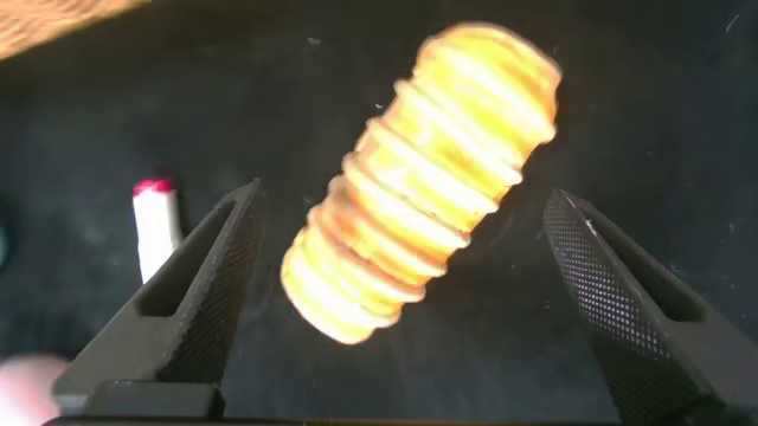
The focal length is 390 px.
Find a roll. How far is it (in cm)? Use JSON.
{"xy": [426, 178], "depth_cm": 14.1}
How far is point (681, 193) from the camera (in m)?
0.179
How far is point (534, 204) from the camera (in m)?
0.186
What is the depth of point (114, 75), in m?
0.175
